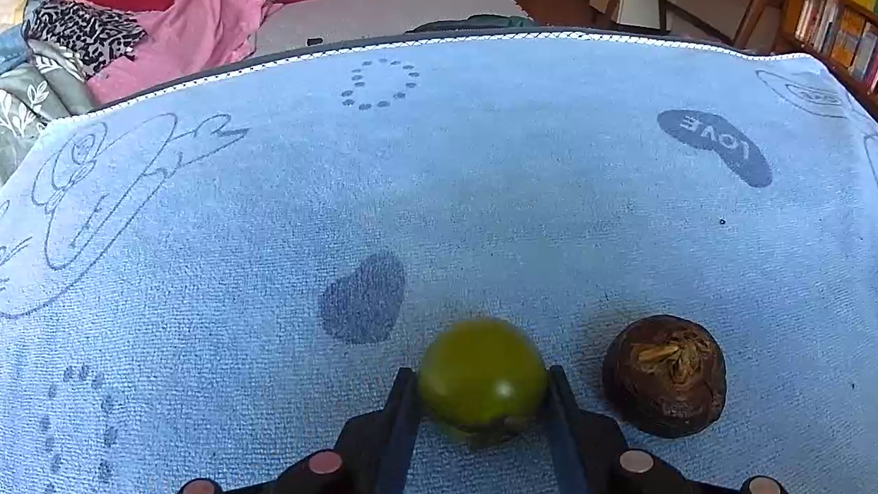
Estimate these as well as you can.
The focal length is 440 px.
Tell me the width of the small round green fruit @ (x=480, y=361) in the real world.
(A) 0.05 m
(B) 0.03 m
(C) 0.02 m
B

Compare the dark brown wrinkled fruit @ (x=666, y=376) with the blue towel @ (x=486, y=198): which one is closer to the camera?
(A) the dark brown wrinkled fruit
(B) the blue towel
A

